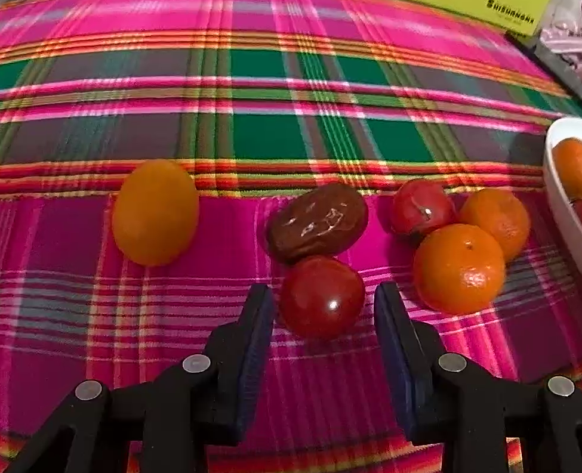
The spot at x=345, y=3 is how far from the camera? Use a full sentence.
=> Relative to the camera, the spot at x=345, y=3 sits at a depth of 31.9cm.
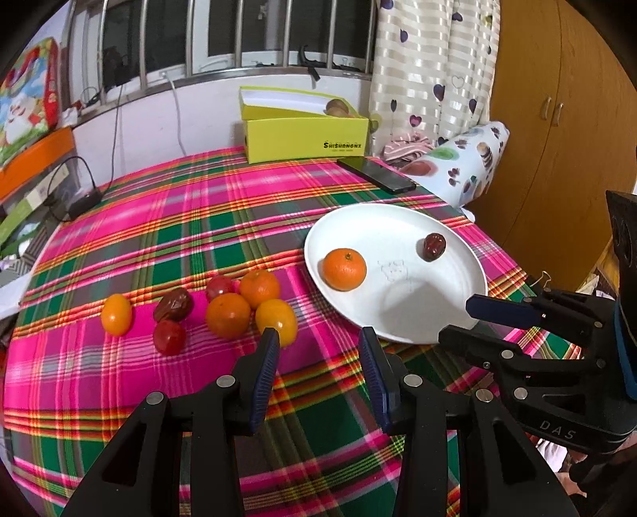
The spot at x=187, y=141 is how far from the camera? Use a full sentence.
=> Relative to the camera, the spot at x=187, y=141 sits at a depth of 56.8cm.
